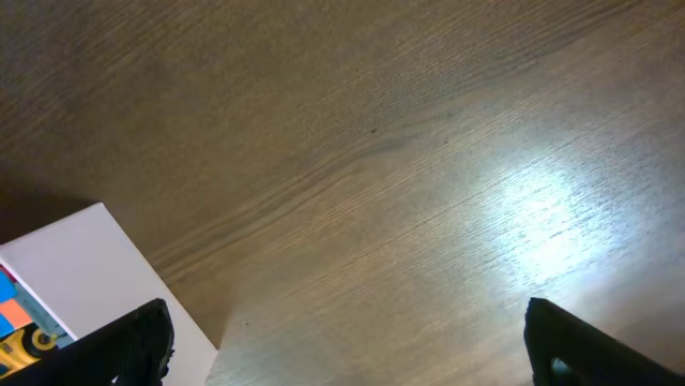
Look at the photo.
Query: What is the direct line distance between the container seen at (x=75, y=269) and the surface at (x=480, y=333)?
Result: About 367 mm.
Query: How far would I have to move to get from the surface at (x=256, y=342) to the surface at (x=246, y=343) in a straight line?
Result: About 10 mm.
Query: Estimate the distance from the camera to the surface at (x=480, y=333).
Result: About 357 mm.
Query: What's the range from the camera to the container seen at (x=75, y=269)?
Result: About 254 mm.
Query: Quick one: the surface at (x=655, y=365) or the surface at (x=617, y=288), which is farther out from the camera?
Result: The surface at (x=617, y=288).
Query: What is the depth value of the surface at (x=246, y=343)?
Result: About 353 mm.
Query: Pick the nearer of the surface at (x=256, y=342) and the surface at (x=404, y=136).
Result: The surface at (x=404, y=136).
